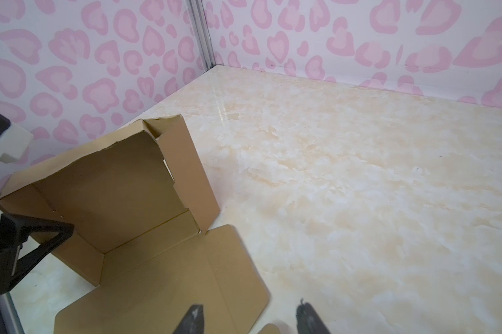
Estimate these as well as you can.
(1) hmm, the box at (x=127, y=185)... left of my hand or right? Format: JSON
Solution: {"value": "left"}
(2) What is the depth value of the box at (x=127, y=185)? I need it in centimeters. Round it. Format: JSON
Solution: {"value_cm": 31}
